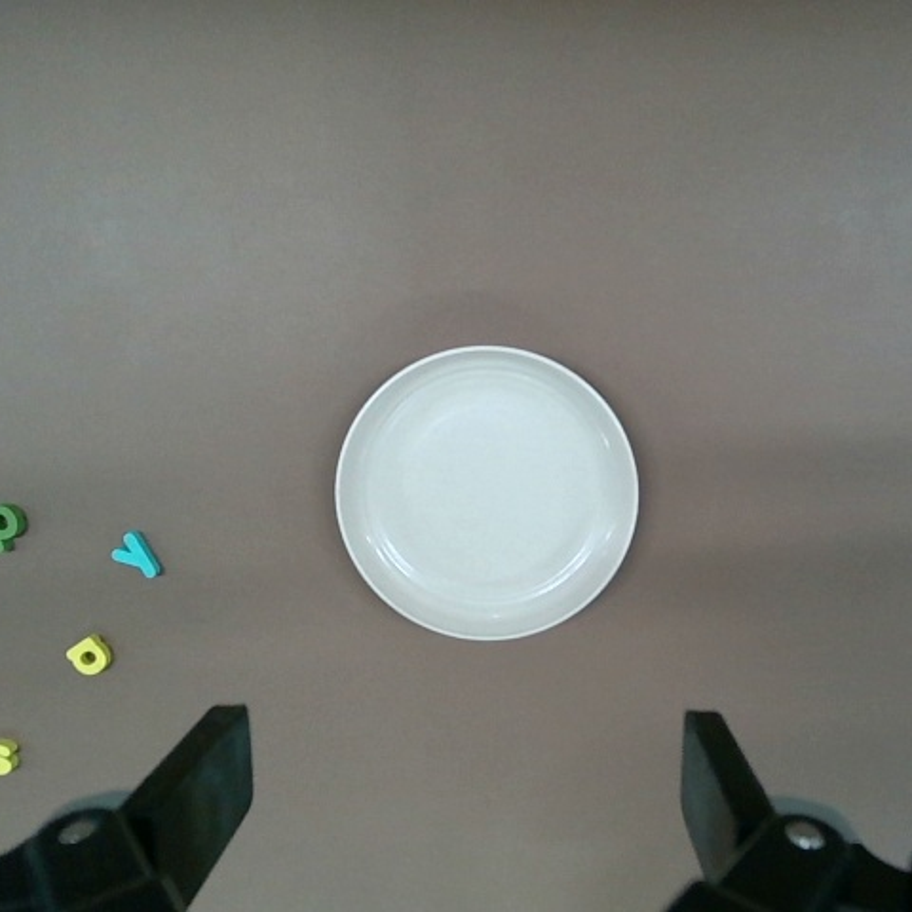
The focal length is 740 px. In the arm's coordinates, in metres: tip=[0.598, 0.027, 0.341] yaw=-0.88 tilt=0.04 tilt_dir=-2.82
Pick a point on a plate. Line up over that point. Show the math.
Plate: at (489, 483)
Where the gripper would land: (508, 470)
Offset right in the picture: about -0.014 m
Offset up in the picture: about -0.009 m
Picture right, in the arm's axes = (cos(yaw), sin(yaw)) = (cos(-0.88), sin(-0.88)) = (0.637, -0.771)
Picture up, in the arm's axes = (-sin(yaw), cos(yaw)) = (0.771, 0.637)
Move = offset right * picture right + offset up * picture up = -0.014 * (0.637, -0.771) + (-0.009) * (0.771, 0.637) = (-0.016, 0.005) m
Goal = tip + move = (0.598, 0.027) + (-0.016, 0.005) = (0.582, 0.032) m
Length of the move = sqrt((-0.016)^2 + 0.005^2) = 0.017 m
Already lined up (within 0.02 m)? 0.017 < 0.02, so yes
